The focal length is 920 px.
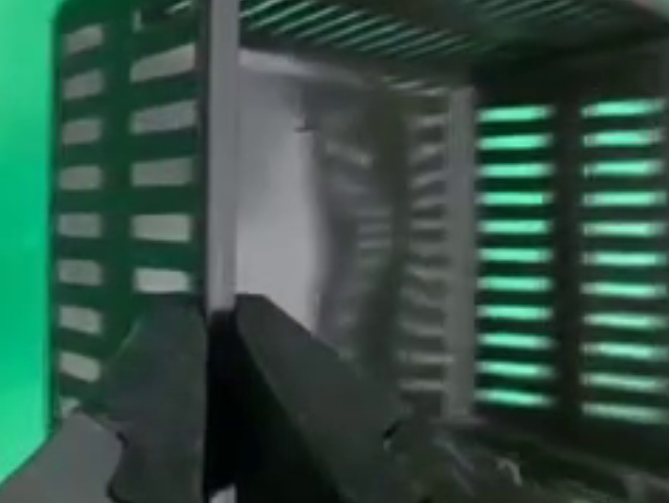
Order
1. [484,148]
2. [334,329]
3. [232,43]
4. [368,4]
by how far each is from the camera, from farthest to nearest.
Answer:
[484,148] → [334,329] → [368,4] → [232,43]

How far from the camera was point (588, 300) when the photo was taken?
0.751 feet

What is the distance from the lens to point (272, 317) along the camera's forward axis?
0.099 m

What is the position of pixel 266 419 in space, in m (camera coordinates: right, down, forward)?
(-0.006, 0.014, 0.081)

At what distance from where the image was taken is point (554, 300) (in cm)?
23.4

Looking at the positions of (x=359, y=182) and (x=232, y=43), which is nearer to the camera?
(x=232, y=43)

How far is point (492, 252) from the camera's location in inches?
9.59

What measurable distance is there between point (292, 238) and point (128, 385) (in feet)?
0.420

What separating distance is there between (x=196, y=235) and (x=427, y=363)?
0.135 meters

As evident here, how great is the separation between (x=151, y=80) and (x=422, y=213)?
0.396ft

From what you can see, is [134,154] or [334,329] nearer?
[134,154]

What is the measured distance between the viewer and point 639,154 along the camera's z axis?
8.59 inches

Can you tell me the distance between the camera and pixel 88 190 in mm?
138

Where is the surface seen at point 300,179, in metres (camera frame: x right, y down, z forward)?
(-0.008, -0.016, 0.207)

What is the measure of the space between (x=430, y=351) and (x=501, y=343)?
1.8 cm

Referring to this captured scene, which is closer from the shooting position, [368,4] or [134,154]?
[134,154]

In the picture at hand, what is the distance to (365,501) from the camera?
6.5cm

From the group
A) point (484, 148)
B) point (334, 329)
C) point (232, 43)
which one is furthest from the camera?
point (484, 148)

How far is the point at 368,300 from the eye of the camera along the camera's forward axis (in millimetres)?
224

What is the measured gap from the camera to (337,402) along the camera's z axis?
79 millimetres

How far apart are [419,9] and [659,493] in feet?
0.374

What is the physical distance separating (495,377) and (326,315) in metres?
0.051

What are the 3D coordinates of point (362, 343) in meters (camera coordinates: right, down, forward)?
(0.005, 0.021, 0.223)
